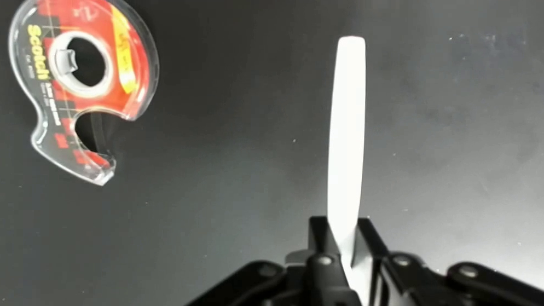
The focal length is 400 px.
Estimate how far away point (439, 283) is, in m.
0.118
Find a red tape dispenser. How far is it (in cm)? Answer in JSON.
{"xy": [52, 22], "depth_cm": 18.1}
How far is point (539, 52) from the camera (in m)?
0.197
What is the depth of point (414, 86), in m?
0.205
